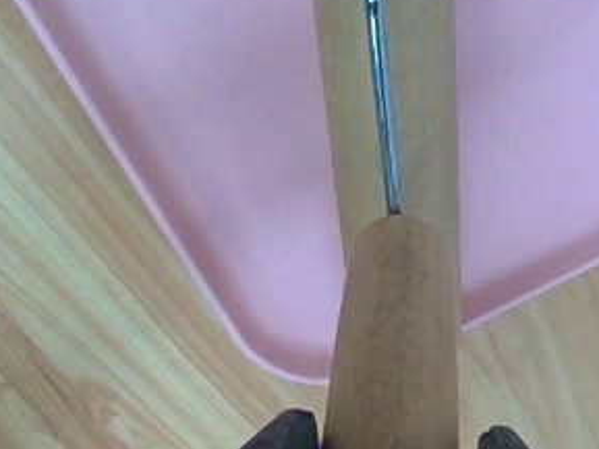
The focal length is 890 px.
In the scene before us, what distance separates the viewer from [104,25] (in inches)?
9.29

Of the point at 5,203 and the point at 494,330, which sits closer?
the point at 5,203

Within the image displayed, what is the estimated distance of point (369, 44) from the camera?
0.173m

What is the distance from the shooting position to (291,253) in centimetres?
26.7

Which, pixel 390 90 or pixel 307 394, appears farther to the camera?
pixel 307 394

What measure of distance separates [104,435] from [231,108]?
0.112 m

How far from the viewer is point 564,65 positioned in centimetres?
25.6

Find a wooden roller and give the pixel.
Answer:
[386, 44]

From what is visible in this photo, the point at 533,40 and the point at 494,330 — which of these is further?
the point at 494,330

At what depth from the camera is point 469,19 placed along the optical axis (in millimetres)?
246

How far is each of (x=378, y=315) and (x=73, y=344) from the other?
0.484ft

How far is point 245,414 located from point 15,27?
0.432ft

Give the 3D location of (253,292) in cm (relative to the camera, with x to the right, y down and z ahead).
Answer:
(-1.3, 2.1, 27.0)

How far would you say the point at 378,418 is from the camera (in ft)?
0.421

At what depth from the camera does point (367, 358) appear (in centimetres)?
14.0

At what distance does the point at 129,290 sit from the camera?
266 mm

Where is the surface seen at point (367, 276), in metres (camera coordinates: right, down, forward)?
(0.013, 0.009, 0.161)

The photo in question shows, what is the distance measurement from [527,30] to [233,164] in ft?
0.296
